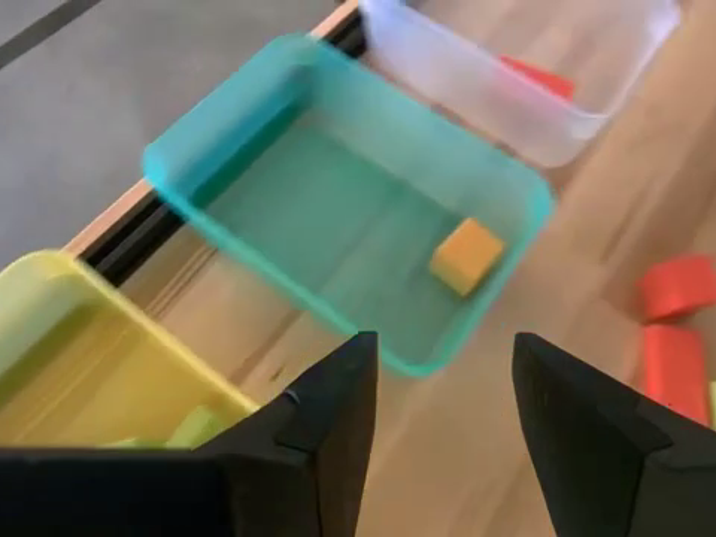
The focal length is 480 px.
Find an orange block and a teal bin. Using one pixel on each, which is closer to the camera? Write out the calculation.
Orange block: at (671, 349), depth ≈ 28.0 cm
Teal bin: at (324, 178), depth ≈ 31.8 cm
Compare the depths: 28.0 < 31.8
Closer to the camera: orange block
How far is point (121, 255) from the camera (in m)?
0.27
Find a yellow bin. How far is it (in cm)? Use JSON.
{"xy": [58, 372], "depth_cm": 25.8}
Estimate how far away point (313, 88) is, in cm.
30.9
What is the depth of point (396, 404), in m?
0.27
